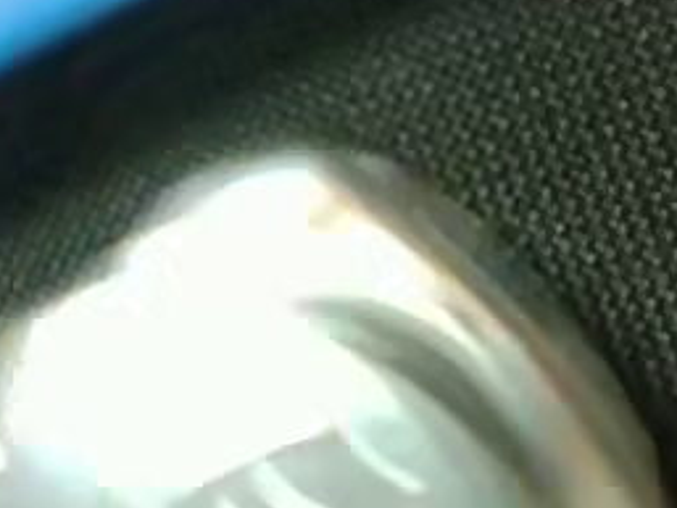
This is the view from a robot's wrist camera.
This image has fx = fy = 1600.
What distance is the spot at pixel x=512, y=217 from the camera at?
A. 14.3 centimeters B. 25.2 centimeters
A
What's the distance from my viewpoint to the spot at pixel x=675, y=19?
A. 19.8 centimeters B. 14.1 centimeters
B
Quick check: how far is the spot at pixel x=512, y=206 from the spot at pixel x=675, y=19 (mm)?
22 millimeters.
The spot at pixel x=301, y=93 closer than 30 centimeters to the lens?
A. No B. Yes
B
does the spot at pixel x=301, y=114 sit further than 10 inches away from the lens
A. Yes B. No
B
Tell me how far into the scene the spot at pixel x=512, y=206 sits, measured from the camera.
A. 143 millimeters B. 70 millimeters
A
